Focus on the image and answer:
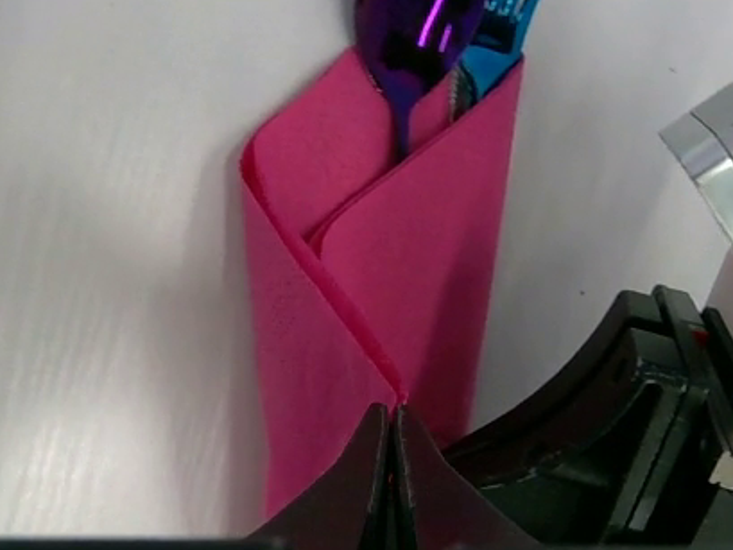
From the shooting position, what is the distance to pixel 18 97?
0.568 ft

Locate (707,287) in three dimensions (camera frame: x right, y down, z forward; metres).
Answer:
(0.146, 0.005, 0.295)

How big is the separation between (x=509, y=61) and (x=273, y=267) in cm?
10.2

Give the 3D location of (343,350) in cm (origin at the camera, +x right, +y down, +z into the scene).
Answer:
(-0.7, 2.2, 20.0)

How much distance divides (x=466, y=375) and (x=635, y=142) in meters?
0.110

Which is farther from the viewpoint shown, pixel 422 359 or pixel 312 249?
pixel 422 359

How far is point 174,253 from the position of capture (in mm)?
194

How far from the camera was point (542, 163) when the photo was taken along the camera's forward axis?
9.63 inches

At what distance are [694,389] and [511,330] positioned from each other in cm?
9.8

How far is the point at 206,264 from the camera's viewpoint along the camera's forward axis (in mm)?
198

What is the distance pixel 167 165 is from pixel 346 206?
0.051m

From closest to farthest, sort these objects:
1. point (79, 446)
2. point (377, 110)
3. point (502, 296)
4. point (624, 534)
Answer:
point (624, 534) → point (79, 446) → point (377, 110) → point (502, 296)

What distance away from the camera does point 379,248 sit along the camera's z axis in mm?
217

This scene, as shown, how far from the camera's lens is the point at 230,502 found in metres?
0.213

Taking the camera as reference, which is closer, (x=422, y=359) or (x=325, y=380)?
(x=325, y=380)

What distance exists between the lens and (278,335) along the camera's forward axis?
7.85 inches

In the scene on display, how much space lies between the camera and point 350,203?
211 millimetres

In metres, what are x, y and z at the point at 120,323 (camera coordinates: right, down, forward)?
(-0.065, 0.013, 0.191)

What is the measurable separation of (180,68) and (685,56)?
18.8 centimetres

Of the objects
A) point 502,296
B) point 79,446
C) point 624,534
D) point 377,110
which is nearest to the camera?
point 624,534

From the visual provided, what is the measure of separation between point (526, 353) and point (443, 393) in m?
0.042

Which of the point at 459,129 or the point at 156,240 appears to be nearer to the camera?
the point at 156,240

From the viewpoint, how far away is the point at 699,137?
0.160 m
